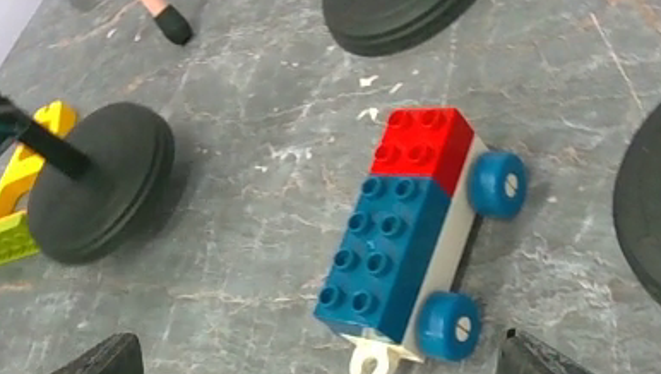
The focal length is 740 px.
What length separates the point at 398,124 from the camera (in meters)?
0.30

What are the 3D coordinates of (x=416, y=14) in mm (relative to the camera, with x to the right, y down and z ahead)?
(45, -88, 395)

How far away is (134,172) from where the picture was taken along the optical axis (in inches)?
16.85

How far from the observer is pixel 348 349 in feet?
1.06

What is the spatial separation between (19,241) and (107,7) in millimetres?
249

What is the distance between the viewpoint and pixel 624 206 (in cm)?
26.8

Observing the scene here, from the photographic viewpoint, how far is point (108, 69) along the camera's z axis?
60.8 centimetres

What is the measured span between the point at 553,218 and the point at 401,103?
0.12 meters

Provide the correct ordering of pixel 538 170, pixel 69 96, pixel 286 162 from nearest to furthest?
pixel 538 170 → pixel 286 162 → pixel 69 96

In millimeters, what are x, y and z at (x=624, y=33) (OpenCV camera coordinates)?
(128, -66, 331)

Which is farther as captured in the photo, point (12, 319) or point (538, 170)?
point (12, 319)

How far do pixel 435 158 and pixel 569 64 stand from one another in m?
0.09

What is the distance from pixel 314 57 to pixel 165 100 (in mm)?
133

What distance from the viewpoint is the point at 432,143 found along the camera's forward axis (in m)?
0.29

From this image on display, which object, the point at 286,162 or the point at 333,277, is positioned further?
the point at 286,162

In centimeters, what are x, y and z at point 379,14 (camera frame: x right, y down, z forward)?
(2.6, -9.2, 41.1)

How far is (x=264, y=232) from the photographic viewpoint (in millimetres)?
397

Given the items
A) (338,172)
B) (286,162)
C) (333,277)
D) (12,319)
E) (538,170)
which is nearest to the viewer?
(333,277)

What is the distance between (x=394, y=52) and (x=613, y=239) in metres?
0.18

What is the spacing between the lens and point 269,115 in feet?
1.47

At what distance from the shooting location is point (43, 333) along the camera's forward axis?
1.540ft

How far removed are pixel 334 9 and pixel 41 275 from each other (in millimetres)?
267

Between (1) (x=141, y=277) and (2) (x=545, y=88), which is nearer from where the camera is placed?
(2) (x=545, y=88)
